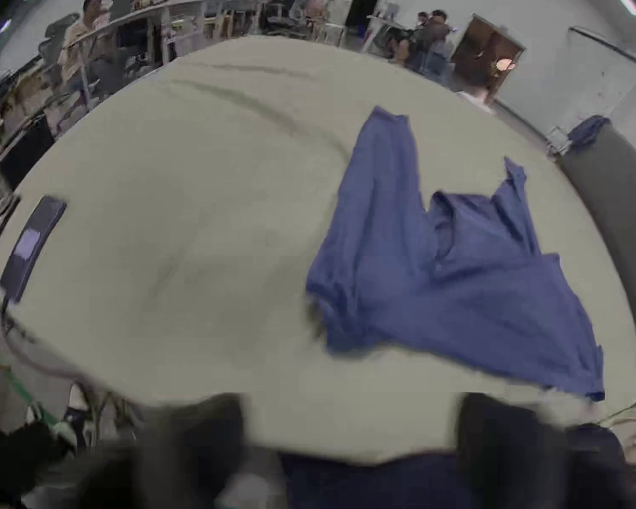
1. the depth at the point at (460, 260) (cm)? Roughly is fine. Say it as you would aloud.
twenty-eight centimetres
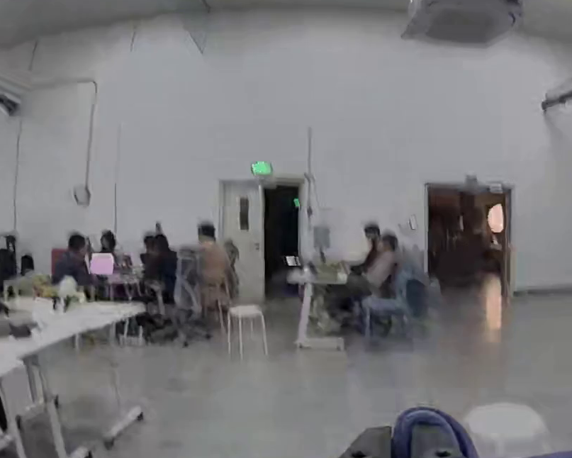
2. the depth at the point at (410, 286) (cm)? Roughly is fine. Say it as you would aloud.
five hundred sixty-six centimetres
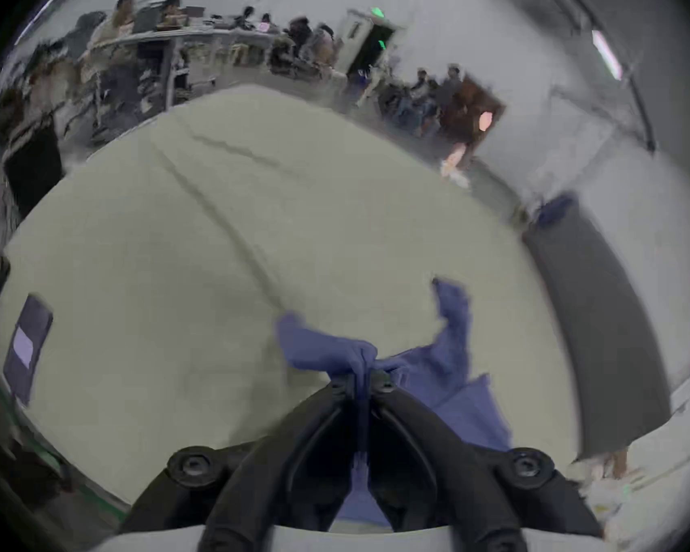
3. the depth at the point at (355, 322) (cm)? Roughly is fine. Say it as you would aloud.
forty-one centimetres
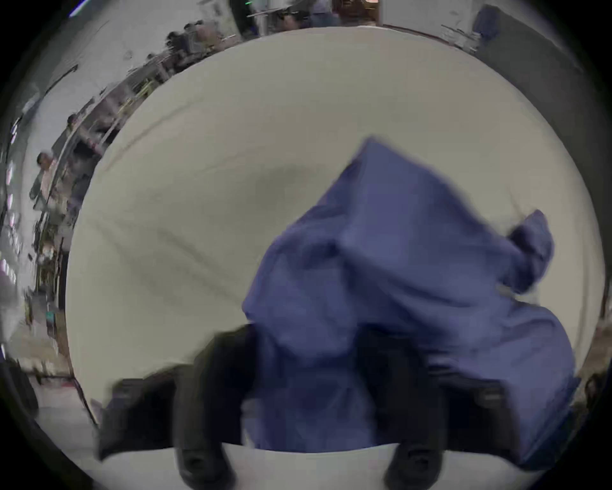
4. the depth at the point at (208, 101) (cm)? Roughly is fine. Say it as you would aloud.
twenty-seven centimetres
